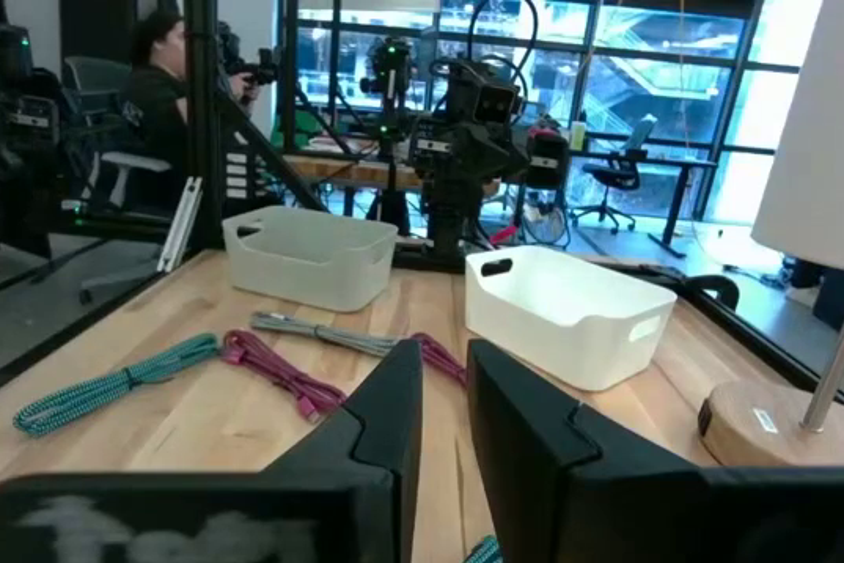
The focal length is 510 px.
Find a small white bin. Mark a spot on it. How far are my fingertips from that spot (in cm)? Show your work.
Where the fingertips would meet: pixel (455, 367), depth ≈ 10.9 cm
Small white bin: pixel (539, 285), depth ≈ 63.8 cm
Ahead = object depth − fingertip depth = 63.8 − 10.9 = 52.9 cm
Right of the fingertips ≈ 15.7 cm
Down from the fingertips ≈ -1.2 cm
Distance = √(ahead² + right² + down²) = √(52.9² + 15.7² + (-1.2)²) = 55.2 cm
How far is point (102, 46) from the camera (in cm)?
287.7
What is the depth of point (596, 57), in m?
4.174
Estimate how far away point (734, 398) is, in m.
0.423
